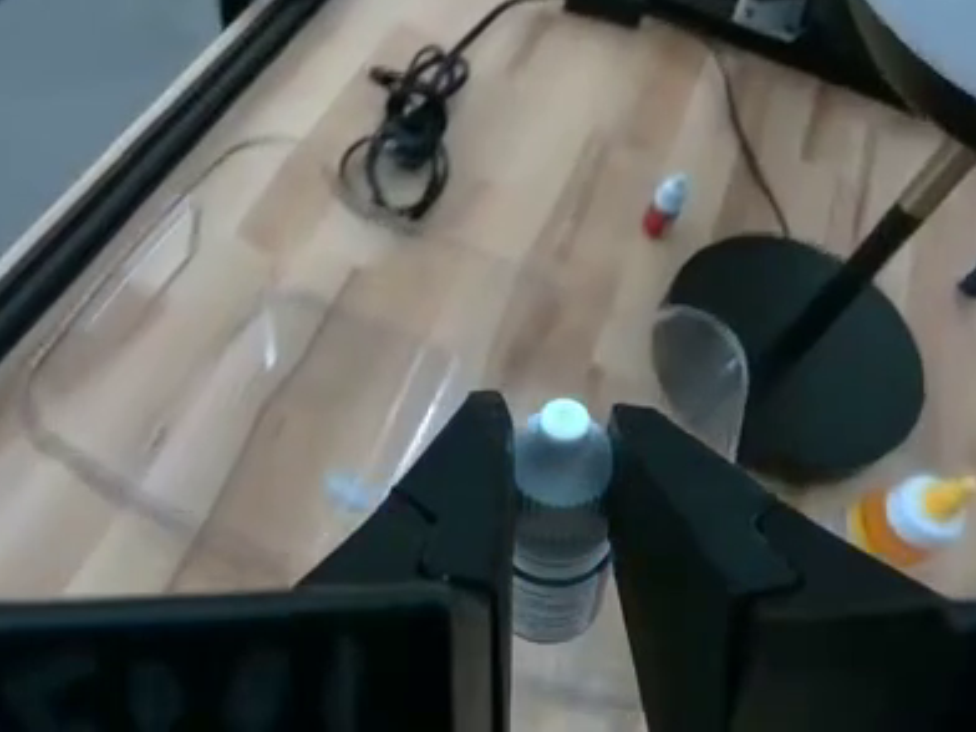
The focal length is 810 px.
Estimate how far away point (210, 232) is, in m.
0.456
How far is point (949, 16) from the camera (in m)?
0.225
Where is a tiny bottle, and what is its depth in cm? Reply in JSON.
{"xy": [905, 519], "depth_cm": 35.5}
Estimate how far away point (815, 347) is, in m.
0.448
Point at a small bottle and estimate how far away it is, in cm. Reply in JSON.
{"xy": [563, 444], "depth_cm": 9.6}
